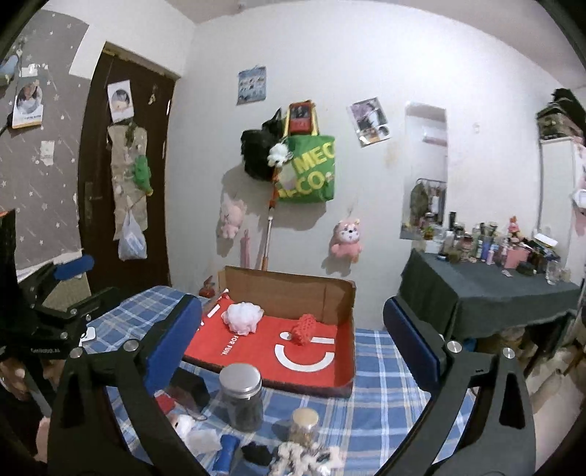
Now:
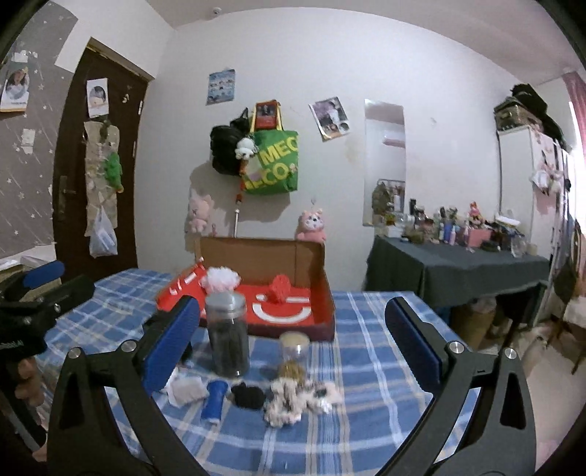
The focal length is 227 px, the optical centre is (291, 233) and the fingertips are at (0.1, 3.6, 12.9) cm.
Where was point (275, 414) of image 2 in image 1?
[278, 474]
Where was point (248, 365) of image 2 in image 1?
[262, 420]
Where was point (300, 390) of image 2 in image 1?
[305, 453]
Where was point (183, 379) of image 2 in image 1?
[199, 430]
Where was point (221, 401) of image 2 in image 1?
[231, 456]
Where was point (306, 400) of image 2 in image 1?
[308, 464]
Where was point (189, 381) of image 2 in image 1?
[204, 433]
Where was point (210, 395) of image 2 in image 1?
[223, 449]
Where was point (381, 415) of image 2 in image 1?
out of view
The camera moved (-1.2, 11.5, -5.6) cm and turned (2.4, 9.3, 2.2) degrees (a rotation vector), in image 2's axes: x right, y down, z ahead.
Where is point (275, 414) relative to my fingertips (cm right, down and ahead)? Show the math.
In image 1: (278, 474)
Lens distortion: too large to triangulate
Depth ~ 20.2 cm
Right of the camera ~ -1.8 cm
Down from the camera ~ 21.2 cm
Offset = (right, down, depth) - fingertips = (-1.8, 21.2, 20.2) - (0.1, 3.6, 12.9) = (-1.9, 17.6, 7.3) cm
Is that point where the fingertips would close? no
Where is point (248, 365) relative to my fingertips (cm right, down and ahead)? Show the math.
In image 1: (262, 420)
Lens distortion: too large to triangulate
Depth ~ 30.0 cm
Right of the camera ~ -6.5 cm
Down from the camera ~ 20.2 cm
Offset = (right, down, depth) - fingertips = (-6.5, 20.2, 30.0) - (0.1, 3.6, 12.9) = (-6.6, 16.6, 17.1) cm
Is that point where the fingertips would close? no
